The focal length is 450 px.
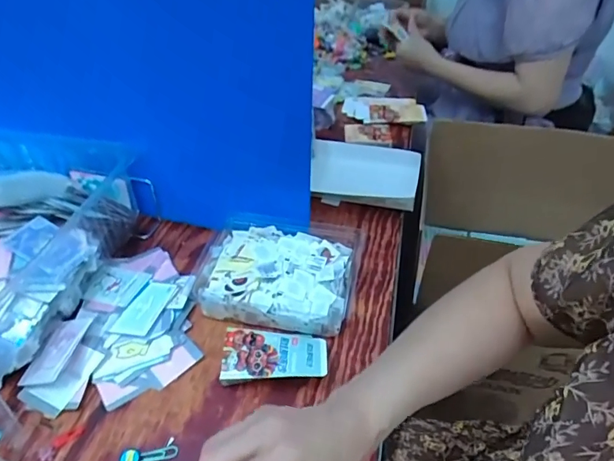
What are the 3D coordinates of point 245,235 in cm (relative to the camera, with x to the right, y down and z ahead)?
(-9.1, 0.7, 67.0)

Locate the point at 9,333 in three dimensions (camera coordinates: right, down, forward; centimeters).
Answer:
(-35.5, 12.2, 54.5)

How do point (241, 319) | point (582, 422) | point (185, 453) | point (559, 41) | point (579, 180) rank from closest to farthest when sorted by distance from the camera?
point (582, 422) < point (185, 453) < point (241, 319) < point (559, 41) < point (579, 180)

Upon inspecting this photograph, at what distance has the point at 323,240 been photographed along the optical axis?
650mm

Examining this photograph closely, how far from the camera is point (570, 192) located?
41.62 inches

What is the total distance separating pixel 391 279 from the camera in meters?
0.65

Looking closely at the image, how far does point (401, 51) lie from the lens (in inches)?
55.55

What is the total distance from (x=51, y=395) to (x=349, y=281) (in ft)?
1.25

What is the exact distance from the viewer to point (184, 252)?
711 mm

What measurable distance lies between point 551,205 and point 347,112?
1.779 ft

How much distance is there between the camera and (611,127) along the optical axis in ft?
4.79

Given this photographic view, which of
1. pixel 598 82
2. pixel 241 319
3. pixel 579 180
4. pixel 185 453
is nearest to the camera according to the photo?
pixel 185 453

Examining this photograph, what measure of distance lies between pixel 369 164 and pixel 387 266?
0.969ft

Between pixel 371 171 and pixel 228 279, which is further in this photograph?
pixel 371 171

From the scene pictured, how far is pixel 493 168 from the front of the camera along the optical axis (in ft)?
3.09

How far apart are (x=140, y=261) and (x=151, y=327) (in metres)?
0.14

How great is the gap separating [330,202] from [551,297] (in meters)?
0.50

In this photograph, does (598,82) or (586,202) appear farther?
(598,82)

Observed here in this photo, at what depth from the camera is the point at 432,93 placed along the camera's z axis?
1.35 metres

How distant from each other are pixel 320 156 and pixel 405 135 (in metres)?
0.24

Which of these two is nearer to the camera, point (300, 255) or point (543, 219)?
point (300, 255)

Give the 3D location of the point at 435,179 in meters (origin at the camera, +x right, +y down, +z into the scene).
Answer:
(0.266, -0.105, 0.937)

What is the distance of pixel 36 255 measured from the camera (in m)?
0.58
